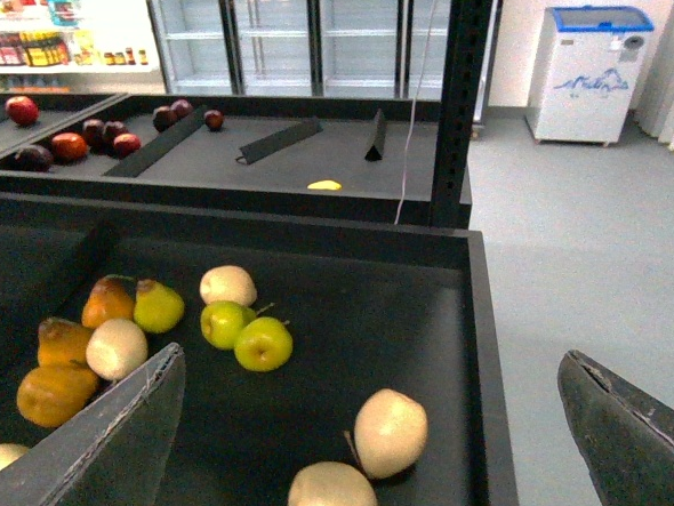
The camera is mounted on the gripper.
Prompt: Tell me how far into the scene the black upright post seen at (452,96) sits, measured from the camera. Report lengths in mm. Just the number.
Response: 736

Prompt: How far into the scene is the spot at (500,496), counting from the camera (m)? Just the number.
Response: 0.433

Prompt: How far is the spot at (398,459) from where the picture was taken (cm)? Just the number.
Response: 47.8

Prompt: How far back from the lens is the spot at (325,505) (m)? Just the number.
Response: 0.415

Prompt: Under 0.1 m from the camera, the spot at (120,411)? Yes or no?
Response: Yes

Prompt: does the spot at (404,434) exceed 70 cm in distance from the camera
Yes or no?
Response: No

